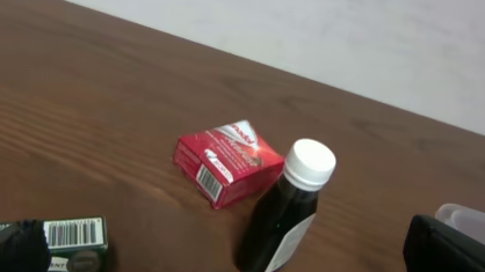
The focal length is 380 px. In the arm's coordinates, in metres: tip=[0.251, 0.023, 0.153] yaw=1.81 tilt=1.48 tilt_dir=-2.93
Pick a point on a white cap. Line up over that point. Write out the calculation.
White cap: pixel (311, 160)
Going straight down, the gripper lands: below the picture
Gap right in the picture: about 0.081 m
Gap up in the picture: about 0.125 m
Picture right, in the arm's axes = (cos(yaw), sin(yaw)) = (cos(1.81), sin(1.81)) = (-0.237, 0.972)
Picture up, in the arm's axes = (-sin(yaw), cos(yaw)) = (-0.972, -0.237)
Move = gap right * picture right + gap up * picture up = 0.081 * (-0.237, 0.972) + 0.125 * (-0.972, -0.237) = (-0.141, 0.049) m
Target = tip + move = (0.251, 0.023) + (-0.141, 0.049) = (0.110, 0.072) m
Distance to move = sqrt((-0.141)^2 + 0.049^2) = 0.149 m
Lined up already (within 0.02 m)? 0.149 >= 0.02, so no
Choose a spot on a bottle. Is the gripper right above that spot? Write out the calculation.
Bottle: pixel (286, 208)
Going straight down, the gripper lands: below the picture
Gap right in the picture: about 0.078 m
Gap up in the picture: about 0.117 m
Picture right, in the arm's axes = (cos(yaw), sin(yaw)) = (cos(1.81), sin(1.81)) = (-0.237, 0.972)
Picture up, in the arm's axes = (-sin(yaw), cos(yaw)) = (-0.972, -0.237)
Move = gap right * picture right + gap up * picture up = 0.078 * (-0.237, 0.972) + 0.117 * (-0.972, -0.237) = (-0.132, 0.048) m
Target = tip + move = (0.251, 0.023) + (-0.132, 0.048) = (0.119, 0.071) m
Distance to move = sqrt((-0.132)^2 + 0.048^2) = 0.140 m
Lined up (within 0.02 m)? 0.140 >= 0.02, so no
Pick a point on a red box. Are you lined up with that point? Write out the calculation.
Red box: pixel (226, 159)
Going straight down, the gripper lands: below the picture
Gap right in the picture: about 0.048 m
Gap up in the picture: about 0.198 m
Picture right, in the arm's axes = (cos(yaw), sin(yaw)) = (cos(1.81), sin(1.81)) = (-0.237, 0.972)
Picture up, in the arm's axes = (-sin(yaw), cos(yaw)) = (-0.972, -0.237)
Move = gap right * picture right + gap up * picture up = 0.048 * (-0.237, 0.972) + 0.198 * (-0.972, -0.237) = (-0.204, 0.000) m
Target = tip + move = (0.251, 0.023) + (-0.204, 0.000) = (0.047, 0.023) m
Distance to move = sqrt((-0.204)^2 + 0.000^2) = 0.204 m
Lined up (within 0.02 m)? 0.204 >= 0.02, so no
